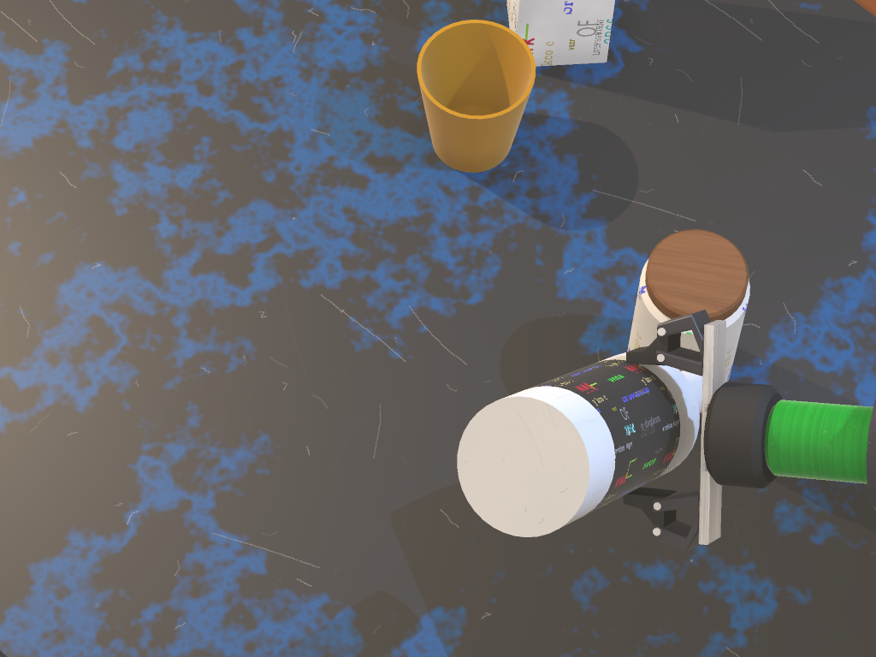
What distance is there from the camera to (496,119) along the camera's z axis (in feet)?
6.77

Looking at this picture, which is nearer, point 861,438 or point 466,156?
point 861,438

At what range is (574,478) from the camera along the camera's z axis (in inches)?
58.93

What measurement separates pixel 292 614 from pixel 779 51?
602mm

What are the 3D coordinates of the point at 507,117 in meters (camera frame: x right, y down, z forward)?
(0.051, -0.154, 2.069)

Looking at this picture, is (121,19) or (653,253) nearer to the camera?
(653,253)

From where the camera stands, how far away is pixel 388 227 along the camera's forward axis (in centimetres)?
212.1

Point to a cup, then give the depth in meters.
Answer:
[475,85], 2.152 meters

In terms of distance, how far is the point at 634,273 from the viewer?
6.915 feet

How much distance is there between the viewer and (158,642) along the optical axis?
1958mm

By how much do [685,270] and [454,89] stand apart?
0.973 feet

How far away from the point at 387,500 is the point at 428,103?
0.29 metres

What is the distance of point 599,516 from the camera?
201.2cm

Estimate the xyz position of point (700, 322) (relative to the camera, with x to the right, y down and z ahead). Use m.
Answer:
(0.149, -0.004, 1.611)

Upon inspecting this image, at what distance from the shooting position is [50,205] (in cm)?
212.3

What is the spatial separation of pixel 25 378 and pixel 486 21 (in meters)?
0.43

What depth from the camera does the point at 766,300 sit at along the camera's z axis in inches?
82.64
